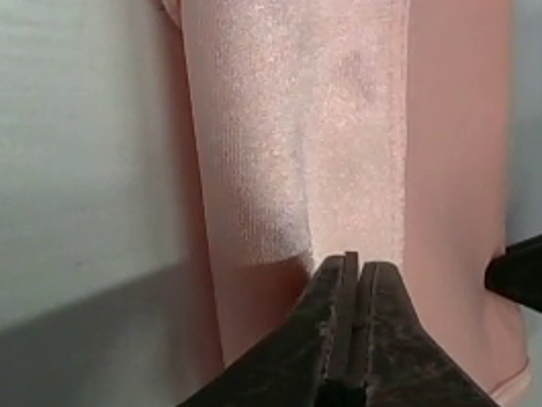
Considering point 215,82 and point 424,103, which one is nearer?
point 215,82

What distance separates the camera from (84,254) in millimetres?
134

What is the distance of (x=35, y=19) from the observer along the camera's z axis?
12.2 centimetres

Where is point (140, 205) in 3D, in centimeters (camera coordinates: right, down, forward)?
(-2.2, 0.0, 14.3)

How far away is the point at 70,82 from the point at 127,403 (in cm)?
5.6

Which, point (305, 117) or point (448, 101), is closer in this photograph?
point (305, 117)

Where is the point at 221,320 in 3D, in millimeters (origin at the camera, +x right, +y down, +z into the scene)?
(-9, 22, 157)

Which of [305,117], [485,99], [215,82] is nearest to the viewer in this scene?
[215,82]

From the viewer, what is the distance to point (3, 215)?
120 mm

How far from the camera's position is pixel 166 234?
149 millimetres

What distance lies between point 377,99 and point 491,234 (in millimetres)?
117

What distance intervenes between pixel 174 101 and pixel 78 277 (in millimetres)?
36

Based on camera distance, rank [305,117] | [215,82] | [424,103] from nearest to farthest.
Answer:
[215,82] < [305,117] < [424,103]

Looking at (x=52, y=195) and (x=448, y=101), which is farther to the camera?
(x=448, y=101)

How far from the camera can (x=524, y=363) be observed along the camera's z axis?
32.4 centimetres

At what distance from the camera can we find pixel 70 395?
5.25 inches

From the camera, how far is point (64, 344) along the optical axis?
131 millimetres

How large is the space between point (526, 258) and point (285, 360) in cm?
20.6

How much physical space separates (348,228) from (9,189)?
8.6 centimetres

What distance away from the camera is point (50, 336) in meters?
0.129

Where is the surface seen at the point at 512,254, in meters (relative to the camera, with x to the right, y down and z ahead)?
(0.088, 0.019, 0.283)

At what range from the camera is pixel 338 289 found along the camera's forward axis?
123 millimetres
